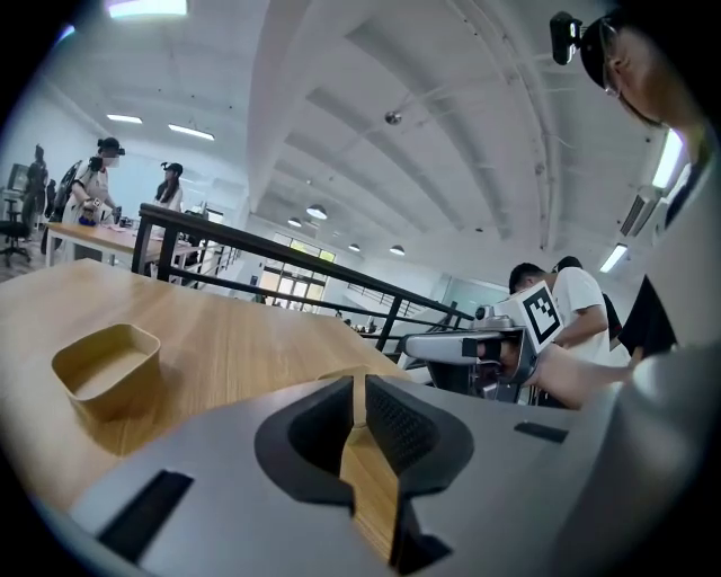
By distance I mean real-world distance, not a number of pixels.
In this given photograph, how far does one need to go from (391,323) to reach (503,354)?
1206 millimetres

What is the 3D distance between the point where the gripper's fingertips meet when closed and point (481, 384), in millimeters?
157

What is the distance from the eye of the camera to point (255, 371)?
29.5 cm

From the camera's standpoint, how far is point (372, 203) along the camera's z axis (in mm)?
5293

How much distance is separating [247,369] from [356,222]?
729.3cm

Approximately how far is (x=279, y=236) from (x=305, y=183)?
9.500 ft

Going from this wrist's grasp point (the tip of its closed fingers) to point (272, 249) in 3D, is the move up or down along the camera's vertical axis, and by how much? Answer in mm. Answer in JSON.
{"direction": "up", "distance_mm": 244}

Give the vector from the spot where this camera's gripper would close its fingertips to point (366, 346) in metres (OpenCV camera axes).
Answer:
(0.026, 0.164, 0.539)

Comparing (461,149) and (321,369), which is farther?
(461,149)

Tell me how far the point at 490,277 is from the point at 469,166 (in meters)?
3.520

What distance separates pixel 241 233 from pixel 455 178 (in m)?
4.269

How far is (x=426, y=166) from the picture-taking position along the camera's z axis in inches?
123.23

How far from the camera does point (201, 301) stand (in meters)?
0.455

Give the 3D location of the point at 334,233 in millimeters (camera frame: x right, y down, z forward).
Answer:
(-1094, -2623, 7538)

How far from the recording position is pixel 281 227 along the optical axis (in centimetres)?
689.3

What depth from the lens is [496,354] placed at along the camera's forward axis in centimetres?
15.2

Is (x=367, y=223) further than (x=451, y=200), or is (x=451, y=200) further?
(x=367, y=223)

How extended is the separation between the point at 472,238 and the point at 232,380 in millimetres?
6298

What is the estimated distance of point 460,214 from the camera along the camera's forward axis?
14.411 ft

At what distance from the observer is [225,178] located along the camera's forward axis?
3625 millimetres

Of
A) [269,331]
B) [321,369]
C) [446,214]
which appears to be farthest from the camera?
[446,214]

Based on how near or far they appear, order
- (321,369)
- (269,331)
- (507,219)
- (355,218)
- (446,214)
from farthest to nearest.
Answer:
(355,218) → (446,214) → (507,219) → (269,331) → (321,369)

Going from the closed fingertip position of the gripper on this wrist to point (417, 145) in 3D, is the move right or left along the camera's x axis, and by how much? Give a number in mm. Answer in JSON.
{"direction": "right", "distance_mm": 1157}

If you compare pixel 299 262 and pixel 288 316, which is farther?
pixel 299 262

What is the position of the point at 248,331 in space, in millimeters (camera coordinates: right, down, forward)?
(-307, 115, 425)

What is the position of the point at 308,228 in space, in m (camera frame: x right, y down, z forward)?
(-2.218, -2.805, 7.186)

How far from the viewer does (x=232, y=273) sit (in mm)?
4007
